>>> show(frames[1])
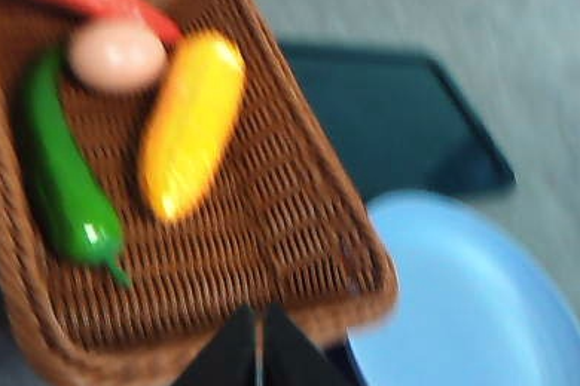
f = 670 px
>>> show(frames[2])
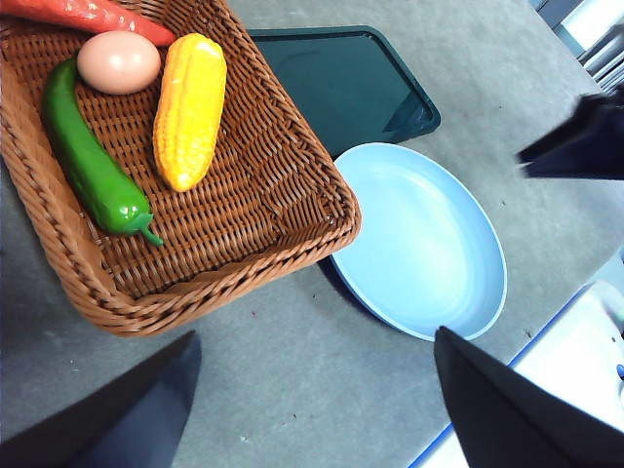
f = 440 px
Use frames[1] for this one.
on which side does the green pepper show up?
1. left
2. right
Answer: 1.
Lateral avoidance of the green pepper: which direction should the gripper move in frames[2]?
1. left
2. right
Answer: 2.
